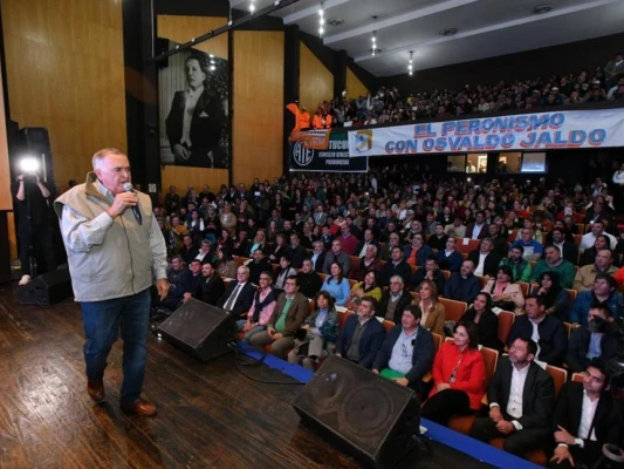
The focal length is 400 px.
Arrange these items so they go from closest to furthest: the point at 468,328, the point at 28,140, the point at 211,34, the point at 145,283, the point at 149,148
the point at 145,283
the point at 468,328
the point at 28,140
the point at 211,34
the point at 149,148

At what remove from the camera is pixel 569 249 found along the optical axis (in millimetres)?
4628

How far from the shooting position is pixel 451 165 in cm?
1170

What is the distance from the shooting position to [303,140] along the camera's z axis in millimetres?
10931

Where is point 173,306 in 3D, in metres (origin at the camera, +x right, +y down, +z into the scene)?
(-1.52, 0.79, 4.43)

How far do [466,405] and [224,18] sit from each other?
34.0ft

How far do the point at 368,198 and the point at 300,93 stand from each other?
5291 millimetres

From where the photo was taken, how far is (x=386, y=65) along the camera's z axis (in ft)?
43.4

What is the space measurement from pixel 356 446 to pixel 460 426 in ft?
3.15

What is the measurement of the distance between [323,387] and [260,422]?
1.23 ft

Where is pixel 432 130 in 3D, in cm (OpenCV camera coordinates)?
(238, -205, 795)

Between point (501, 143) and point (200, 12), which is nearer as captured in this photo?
point (501, 143)

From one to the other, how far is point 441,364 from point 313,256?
307 centimetres

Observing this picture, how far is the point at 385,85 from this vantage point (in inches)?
556

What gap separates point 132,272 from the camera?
1.83 meters

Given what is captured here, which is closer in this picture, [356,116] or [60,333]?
[60,333]

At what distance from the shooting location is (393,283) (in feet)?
11.8

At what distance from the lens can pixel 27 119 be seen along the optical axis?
6.68 metres

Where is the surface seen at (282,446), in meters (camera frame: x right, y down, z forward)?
(-0.14, 0.98, 1.87)

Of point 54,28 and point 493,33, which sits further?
point 493,33

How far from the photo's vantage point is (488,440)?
219 centimetres

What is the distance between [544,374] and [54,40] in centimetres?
855

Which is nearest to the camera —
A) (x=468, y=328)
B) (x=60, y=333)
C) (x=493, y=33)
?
(x=468, y=328)
